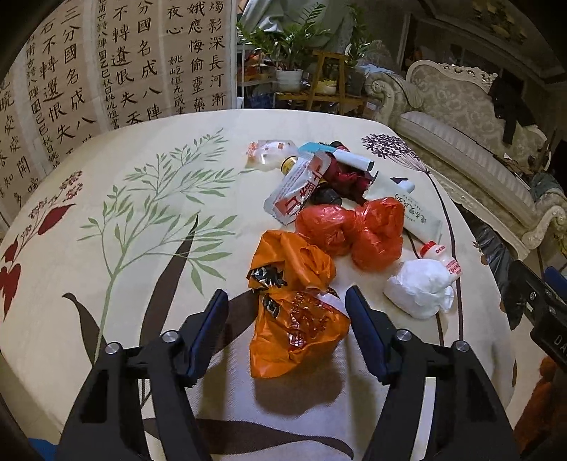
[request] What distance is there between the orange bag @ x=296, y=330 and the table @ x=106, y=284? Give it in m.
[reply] about 0.151 m
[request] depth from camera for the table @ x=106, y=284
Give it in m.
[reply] about 0.127 m
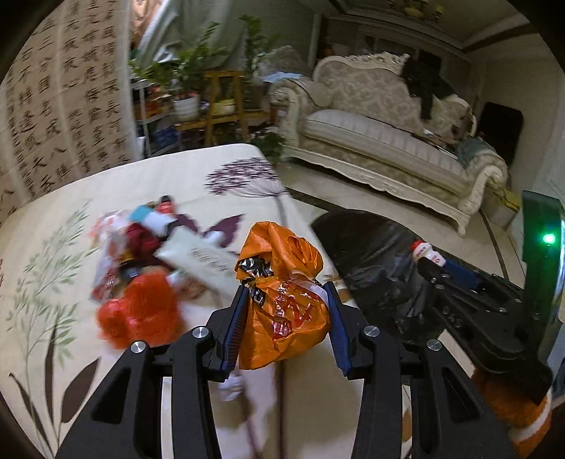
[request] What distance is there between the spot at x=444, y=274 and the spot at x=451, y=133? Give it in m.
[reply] about 2.065 m
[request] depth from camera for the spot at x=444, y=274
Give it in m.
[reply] about 0.139 m
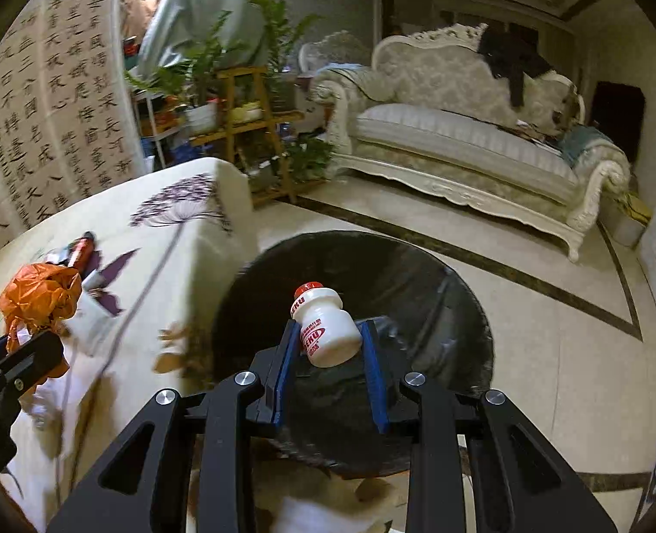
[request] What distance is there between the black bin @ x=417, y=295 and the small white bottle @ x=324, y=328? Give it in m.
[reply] about 0.224 m
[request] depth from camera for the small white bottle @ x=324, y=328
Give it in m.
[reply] about 0.109 m
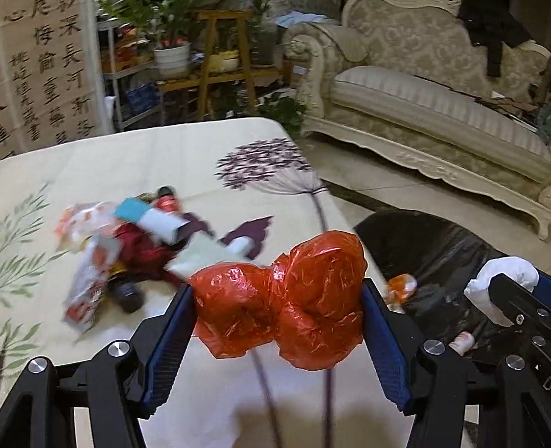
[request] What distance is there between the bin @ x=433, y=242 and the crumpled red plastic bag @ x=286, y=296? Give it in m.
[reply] about 0.391 m
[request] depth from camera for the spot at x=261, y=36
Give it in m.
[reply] about 1.118 m
